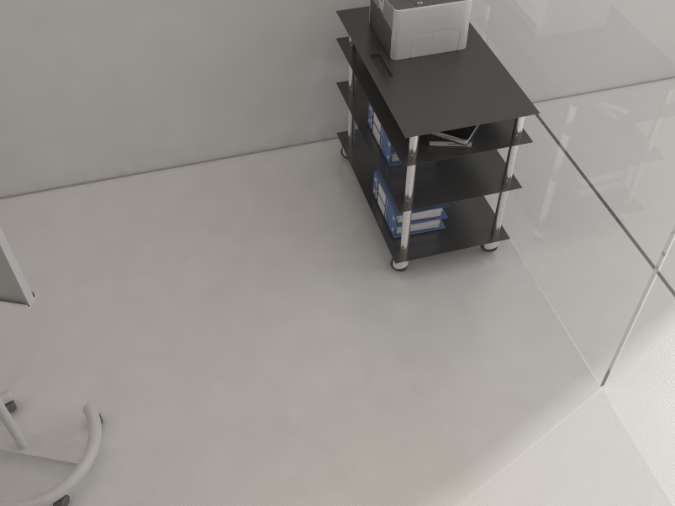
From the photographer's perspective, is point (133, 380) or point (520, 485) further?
point (133, 380)

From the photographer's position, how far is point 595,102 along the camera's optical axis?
2679 millimetres

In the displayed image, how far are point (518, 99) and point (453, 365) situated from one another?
113cm

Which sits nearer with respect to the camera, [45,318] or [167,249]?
[45,318]

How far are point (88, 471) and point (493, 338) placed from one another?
68.3 inches

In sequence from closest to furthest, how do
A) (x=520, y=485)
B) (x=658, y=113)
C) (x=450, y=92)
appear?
(x=658, y=113)
(x=520, y=485)
(x=450, y=92)

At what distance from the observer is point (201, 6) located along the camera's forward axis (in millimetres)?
3413

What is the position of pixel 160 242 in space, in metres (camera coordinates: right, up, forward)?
(-0.87, 0.05, 3.65)

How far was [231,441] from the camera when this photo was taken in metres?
2.92

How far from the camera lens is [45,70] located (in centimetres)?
343

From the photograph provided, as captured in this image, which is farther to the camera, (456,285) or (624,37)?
(456,285)

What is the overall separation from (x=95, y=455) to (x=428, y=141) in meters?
1.77

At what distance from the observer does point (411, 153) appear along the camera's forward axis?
297cm

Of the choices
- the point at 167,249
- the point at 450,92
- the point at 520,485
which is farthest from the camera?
the point at 167,249

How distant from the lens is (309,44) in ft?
12.2

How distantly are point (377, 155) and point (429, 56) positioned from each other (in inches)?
19.3

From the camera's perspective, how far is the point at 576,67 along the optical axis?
9.04 feet

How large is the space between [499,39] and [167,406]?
7.00 ft

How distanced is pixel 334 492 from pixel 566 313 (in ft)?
4.17

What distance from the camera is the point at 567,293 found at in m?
3.19

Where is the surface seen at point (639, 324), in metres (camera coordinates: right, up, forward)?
(1.10, -0.26, 2.70)

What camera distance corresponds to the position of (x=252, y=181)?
3.95 metres

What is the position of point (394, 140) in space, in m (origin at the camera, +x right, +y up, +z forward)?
(0.24, 0.46, 3.06)
